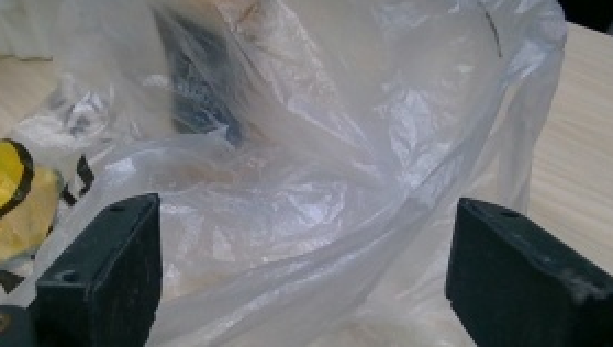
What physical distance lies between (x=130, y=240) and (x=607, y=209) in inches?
12.35

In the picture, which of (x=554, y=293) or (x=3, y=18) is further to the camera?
(x=3, y=18)

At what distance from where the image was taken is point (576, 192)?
0.32 metres

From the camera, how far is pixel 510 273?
0.270ft

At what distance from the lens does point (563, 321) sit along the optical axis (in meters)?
0.07

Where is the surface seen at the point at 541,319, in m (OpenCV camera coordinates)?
(0.035, 0.022, 0.075)

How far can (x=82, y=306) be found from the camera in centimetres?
6.2

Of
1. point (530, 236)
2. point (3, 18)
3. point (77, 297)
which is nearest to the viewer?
point (77, 297)

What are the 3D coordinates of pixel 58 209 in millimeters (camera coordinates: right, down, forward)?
(-134, 19, 244)

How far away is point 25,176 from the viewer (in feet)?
0.79

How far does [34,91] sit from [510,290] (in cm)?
36.1

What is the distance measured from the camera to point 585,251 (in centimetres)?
28.3

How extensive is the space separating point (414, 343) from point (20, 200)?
207 mm

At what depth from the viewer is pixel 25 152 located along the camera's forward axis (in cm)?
25.0

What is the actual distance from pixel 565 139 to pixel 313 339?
248mm

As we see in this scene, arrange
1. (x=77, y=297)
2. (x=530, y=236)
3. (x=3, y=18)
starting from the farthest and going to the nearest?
1. (x=3, y=18)
2. (x=530, y=236)
3. (x=77, y=297)

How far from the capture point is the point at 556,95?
0.40m

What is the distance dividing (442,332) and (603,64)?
1.093ft

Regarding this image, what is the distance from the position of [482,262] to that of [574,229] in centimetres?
23.9

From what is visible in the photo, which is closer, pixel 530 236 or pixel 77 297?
pixel 77 297

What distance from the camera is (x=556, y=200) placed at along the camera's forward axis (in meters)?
0.31

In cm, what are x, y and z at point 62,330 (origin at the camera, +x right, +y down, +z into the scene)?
(-3.4, 2.2, 6.3)

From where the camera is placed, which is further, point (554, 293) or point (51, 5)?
point (51, 5)
